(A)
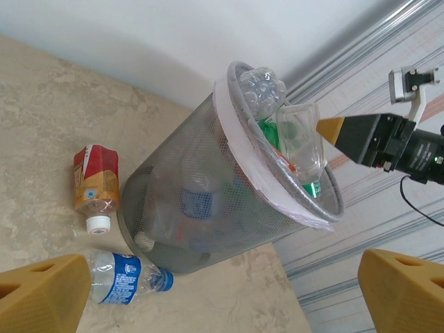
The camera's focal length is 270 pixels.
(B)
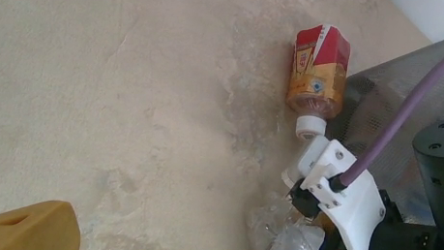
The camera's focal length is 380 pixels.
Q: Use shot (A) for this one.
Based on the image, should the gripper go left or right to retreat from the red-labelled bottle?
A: right
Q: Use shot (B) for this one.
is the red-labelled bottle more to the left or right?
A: right
